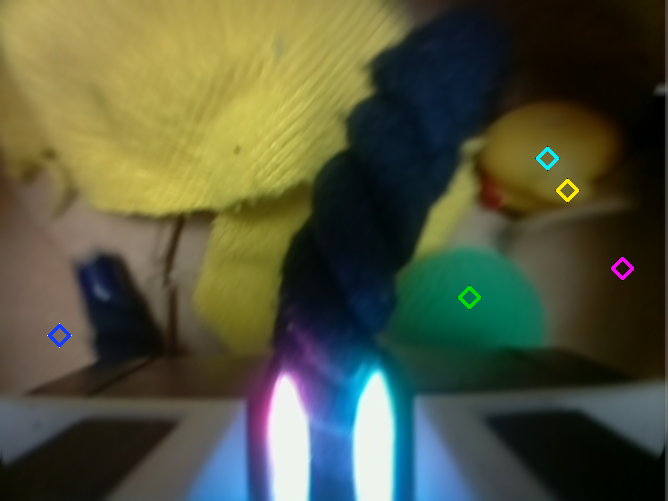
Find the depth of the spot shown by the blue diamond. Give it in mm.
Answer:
116 mm.
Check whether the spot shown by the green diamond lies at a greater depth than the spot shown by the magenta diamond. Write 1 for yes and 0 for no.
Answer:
0
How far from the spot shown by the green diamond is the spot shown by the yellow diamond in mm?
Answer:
48 mm.
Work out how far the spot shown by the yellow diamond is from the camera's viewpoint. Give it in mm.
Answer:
103 mm.
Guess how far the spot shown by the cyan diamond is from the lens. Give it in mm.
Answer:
101 mm.
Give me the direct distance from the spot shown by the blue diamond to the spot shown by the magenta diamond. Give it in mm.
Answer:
207 mm.
